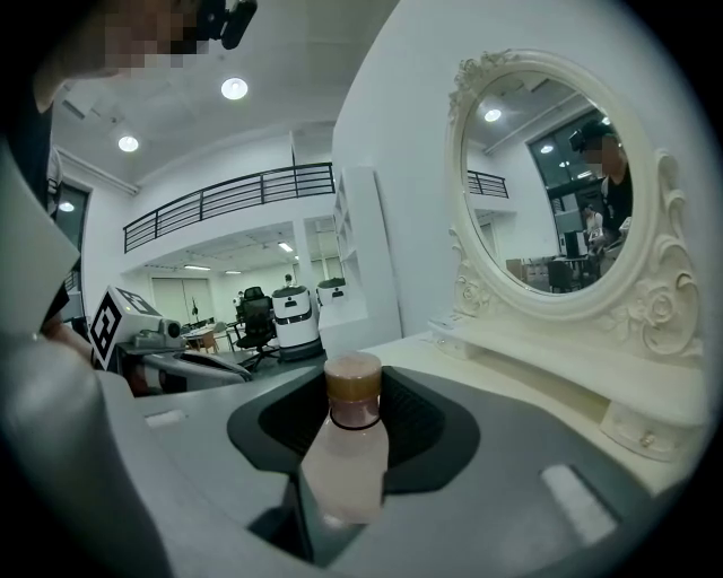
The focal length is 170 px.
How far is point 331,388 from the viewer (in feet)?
0.300

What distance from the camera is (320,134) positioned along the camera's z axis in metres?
4.138

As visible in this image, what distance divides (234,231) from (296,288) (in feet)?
8.235

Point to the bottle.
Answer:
(349, 450)

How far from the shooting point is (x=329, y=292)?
345.4 centimetres

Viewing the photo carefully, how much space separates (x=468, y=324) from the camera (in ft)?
1.739

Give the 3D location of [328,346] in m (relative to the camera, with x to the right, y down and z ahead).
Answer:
(-0.323, 0.660, 1.691)

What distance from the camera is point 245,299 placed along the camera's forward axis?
3.507 meters

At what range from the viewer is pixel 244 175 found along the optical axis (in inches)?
154.12

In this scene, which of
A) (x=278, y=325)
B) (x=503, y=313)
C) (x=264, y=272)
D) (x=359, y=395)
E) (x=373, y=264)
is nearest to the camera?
(x=359, y=395)

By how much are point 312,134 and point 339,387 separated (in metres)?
6.265

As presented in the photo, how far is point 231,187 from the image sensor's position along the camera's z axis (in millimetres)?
3866

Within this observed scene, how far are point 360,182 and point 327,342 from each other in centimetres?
163.7

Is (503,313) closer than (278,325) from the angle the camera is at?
Yes

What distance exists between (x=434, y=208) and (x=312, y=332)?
332.1 centimetres

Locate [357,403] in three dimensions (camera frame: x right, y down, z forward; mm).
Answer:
(-1, 72, 88)

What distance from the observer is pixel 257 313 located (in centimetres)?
350.0

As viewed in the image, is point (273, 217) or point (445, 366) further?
point (273, 217)
